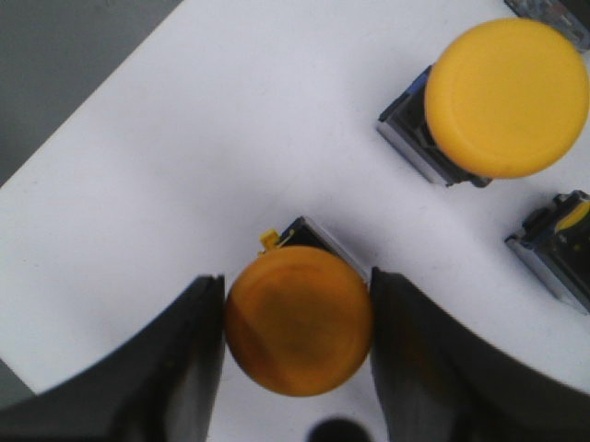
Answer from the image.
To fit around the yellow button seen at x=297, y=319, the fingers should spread 3.9 centimetres.
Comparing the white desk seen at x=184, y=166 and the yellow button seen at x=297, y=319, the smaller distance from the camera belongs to the yellow button.
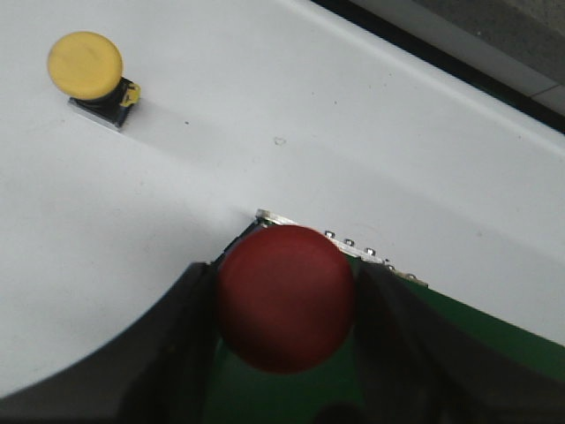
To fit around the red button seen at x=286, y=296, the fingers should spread 3.6 centimetres.
